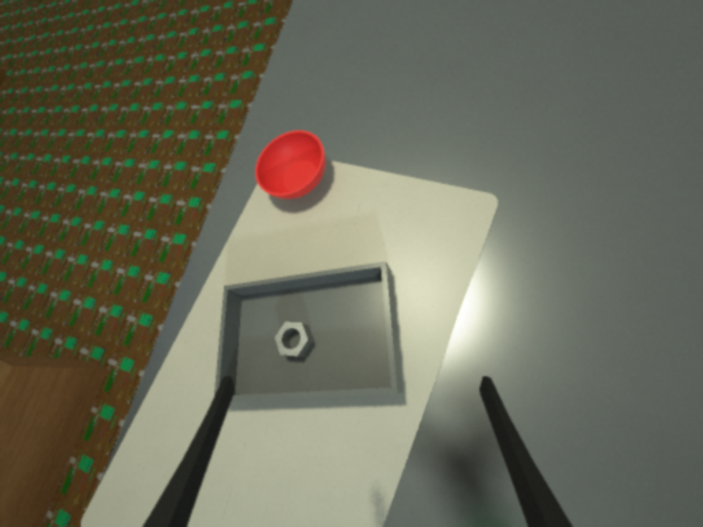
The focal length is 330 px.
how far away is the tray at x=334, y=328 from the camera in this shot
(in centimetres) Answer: Approx. 33.8 cm.
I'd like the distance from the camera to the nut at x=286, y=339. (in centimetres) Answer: Approx. 34.2 cm.
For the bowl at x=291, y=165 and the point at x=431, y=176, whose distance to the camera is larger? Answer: The bowl at x=291, y=165.
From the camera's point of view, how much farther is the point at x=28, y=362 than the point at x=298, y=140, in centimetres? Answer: Approx. 63.8 cm.
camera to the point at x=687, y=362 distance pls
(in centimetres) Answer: Approx. 25.0 cm.
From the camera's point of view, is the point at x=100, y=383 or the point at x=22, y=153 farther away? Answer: The point at x=22, y=153.
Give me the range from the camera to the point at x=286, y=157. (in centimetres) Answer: Approx. 42.2 cm.
